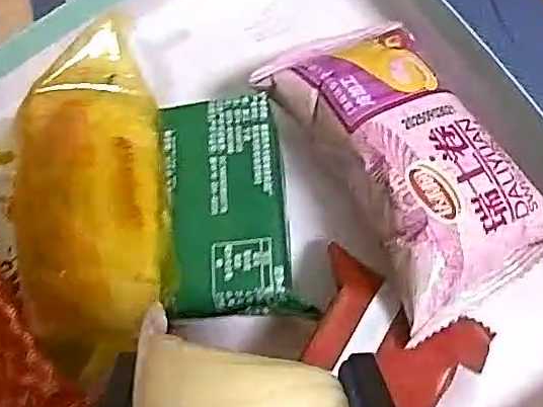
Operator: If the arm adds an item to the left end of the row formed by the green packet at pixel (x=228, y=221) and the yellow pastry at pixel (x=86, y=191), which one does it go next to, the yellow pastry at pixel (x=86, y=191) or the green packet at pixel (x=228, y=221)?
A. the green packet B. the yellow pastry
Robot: B
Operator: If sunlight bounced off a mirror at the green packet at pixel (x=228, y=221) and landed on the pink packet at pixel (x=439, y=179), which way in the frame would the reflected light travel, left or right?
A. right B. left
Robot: A
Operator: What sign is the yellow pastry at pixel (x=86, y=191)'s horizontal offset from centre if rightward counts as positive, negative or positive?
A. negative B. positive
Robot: A
